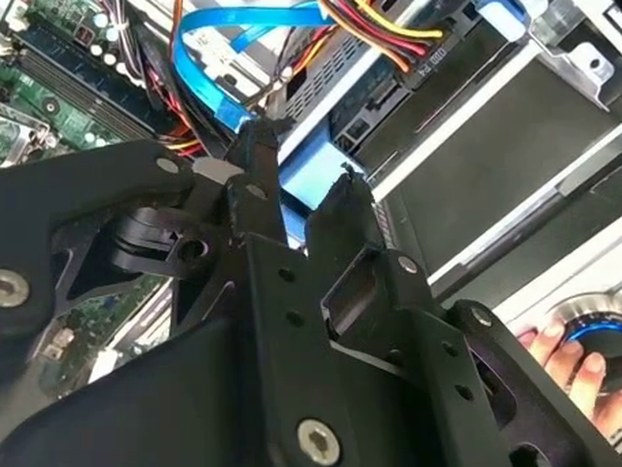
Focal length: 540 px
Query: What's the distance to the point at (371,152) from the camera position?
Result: 8.2 inches
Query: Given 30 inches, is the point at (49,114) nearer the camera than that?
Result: Yes
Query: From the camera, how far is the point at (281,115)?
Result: 10.1 inches
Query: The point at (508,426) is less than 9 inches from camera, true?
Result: Yes
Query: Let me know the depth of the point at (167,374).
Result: 2.7 inches
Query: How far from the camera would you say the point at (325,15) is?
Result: 8.9 inches
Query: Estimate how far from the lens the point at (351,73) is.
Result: 7.8 inches
